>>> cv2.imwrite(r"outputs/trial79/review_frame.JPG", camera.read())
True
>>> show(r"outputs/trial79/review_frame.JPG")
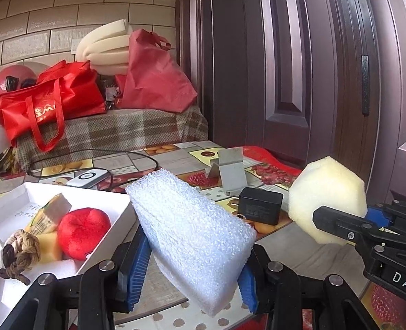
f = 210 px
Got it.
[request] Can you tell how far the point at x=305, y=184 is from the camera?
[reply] Approx. 15.2 centimetres.
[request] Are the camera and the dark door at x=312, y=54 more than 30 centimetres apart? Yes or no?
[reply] Yes.
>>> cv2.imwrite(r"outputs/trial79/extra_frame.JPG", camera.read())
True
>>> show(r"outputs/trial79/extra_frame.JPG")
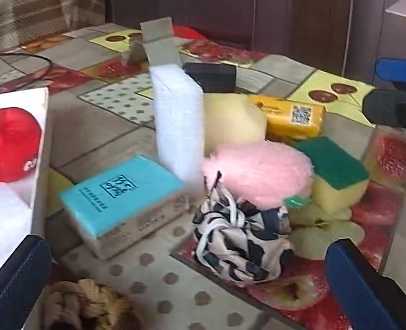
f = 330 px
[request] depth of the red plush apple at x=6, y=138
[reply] Approx. 21.9 centimetres.
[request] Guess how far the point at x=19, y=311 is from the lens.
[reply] Approx. 7.9 centimetres.
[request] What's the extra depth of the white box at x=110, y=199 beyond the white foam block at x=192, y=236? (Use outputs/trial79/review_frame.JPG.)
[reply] Approx. 21.3 centimetres.
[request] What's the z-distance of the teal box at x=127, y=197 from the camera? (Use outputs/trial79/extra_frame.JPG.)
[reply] Approx. 20.1 centimetres.
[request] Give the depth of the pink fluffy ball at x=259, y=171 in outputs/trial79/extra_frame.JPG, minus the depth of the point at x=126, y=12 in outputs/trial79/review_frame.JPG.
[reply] -63.5 centimetres.
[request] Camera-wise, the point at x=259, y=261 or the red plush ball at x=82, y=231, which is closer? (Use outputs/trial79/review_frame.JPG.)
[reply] The point at x=259, y=261.
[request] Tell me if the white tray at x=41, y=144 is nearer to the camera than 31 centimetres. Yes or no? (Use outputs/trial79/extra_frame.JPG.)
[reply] Yes.
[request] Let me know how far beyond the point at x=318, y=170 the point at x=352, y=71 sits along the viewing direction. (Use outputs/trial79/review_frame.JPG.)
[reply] Approx. 22.6 centimetres.
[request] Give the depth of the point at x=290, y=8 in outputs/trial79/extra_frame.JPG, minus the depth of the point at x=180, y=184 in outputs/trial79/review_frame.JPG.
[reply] 48.8 centimetres.
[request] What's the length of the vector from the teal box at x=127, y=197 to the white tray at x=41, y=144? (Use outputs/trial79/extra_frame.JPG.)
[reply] Approx. 8.1 centimetres.
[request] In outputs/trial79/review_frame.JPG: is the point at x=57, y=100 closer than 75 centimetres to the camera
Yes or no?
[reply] Yes.
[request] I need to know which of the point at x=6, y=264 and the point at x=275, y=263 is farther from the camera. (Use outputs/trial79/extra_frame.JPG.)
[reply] The point at x=275, y=263.
